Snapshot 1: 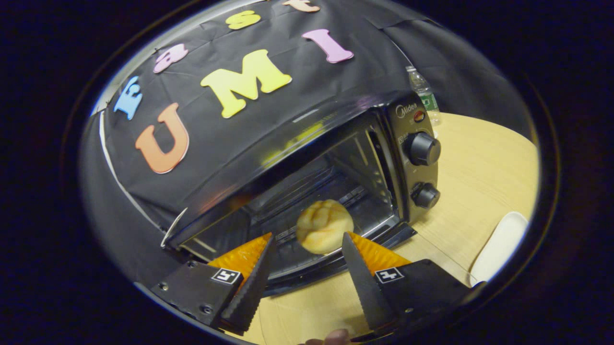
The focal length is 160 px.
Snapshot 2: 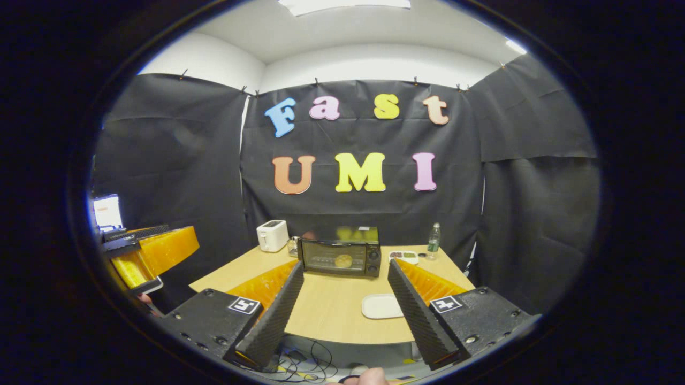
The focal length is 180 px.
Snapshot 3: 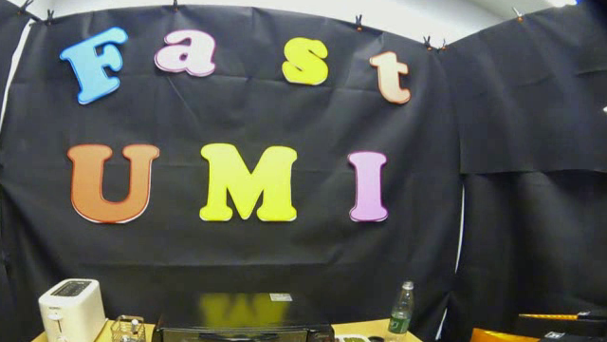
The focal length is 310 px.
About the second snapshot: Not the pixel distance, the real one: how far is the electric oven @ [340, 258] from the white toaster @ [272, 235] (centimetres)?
43.0 cm
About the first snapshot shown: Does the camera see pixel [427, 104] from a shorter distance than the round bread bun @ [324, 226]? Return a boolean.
false
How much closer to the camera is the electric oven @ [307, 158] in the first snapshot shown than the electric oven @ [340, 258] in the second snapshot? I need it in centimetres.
56.8 cm
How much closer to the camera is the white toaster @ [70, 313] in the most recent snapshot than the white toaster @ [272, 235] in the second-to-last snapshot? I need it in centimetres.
43.1 cm
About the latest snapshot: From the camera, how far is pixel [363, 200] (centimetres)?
105.9 cm
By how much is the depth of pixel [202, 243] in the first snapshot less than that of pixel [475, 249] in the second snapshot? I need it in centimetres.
86.6 cm
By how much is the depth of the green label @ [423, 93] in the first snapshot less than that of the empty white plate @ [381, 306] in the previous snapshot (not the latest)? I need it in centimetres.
18.7 cm
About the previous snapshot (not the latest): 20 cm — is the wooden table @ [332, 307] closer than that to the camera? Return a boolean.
false
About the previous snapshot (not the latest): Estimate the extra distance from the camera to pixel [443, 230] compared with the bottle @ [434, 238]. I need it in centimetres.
33.3 cm
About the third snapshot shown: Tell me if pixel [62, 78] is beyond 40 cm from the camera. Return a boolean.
true
